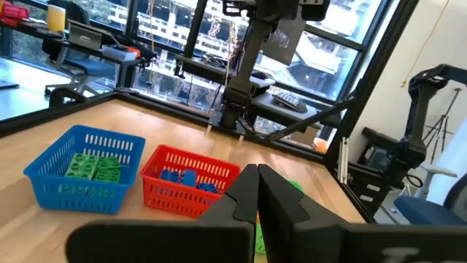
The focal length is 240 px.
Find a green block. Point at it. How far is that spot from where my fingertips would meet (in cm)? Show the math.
Where the fingertips would meet: at (257, 175), depth ≈ 11.0 cm
Green block: at (83, 164), depth ≈ 34.4 cm
Ahead = object depth - fingertip depth = 34.4 - 11.0 = 23.4 cm
Right of the fingertips ≈ -23.3 cm
Down from the fingertips ≈ 2.6 cm
Straight-line distance = √(ahead² + right² + down²) = √(23.4² + (-23.3)² + 2.6²) = 33.1 cm
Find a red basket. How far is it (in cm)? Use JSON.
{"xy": [171, 196], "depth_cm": 34.1}
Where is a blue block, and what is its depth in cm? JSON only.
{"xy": [188, 176], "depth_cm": 39.6}
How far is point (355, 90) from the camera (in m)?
0.724
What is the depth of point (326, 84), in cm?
347.5
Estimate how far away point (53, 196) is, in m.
0.281
